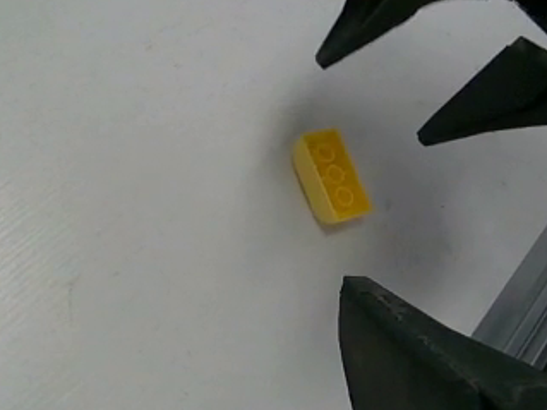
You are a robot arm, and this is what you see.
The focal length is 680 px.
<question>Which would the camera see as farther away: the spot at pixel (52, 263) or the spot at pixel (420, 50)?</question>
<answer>The spot at pixel (420, 50).</answer>
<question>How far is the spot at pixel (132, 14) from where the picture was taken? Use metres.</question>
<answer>0.453 m.</answer>
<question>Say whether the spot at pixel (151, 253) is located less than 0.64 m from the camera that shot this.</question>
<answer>Yes.</answer>
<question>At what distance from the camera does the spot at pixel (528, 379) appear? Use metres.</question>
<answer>0.091 m.</answer>
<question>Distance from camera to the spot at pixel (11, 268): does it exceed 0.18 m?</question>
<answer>Yes.</answer>
